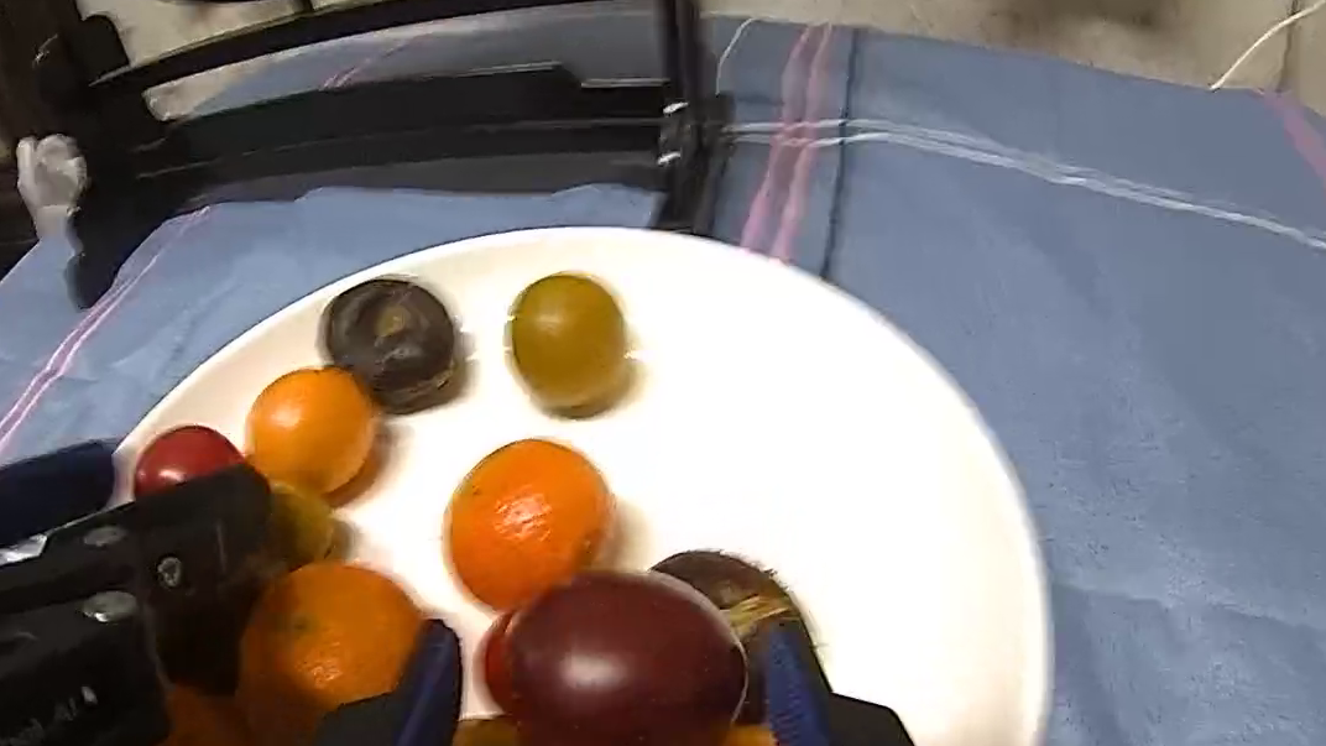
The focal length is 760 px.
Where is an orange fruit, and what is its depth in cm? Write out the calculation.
Position in the image: (532, 510)
Opposite edges: (449, 560), (600, 476)
Apparent size = √((600 − 449)² + (560 − 476)²) = 173 px
Actual size ≈ 4.0 cm
Depth = focal length × actual size ÷ apparent size = 760 × 4.0 ÷ 173 = 17.6 cm
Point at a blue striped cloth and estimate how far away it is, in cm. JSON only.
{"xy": [1267, 421], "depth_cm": 19.3}
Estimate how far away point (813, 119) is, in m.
0.358
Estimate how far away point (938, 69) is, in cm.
38.7
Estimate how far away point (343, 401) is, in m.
0.203
